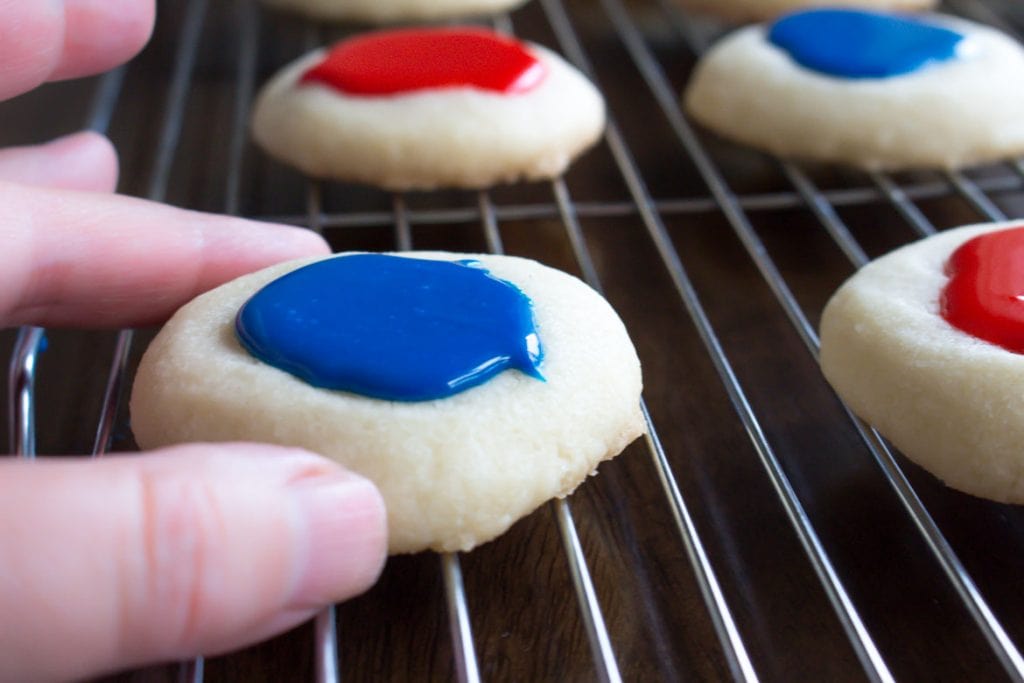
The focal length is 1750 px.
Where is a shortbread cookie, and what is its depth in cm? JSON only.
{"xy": [430, 371], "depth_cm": 17.2}
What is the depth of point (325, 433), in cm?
16.9
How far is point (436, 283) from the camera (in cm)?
18.4
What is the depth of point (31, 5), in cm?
19.6
